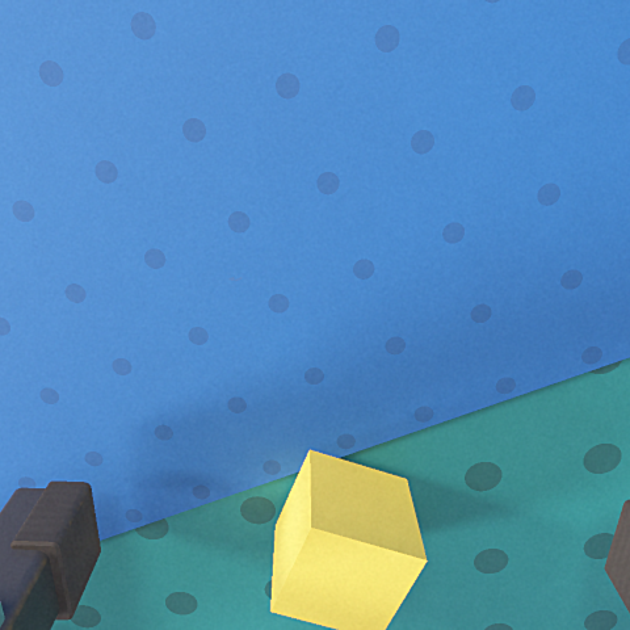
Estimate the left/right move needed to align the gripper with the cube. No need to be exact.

left 2 millimetres

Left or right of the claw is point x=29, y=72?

left

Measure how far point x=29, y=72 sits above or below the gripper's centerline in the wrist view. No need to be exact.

up 85 millimetres

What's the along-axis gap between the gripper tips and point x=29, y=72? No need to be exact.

11 millimetres

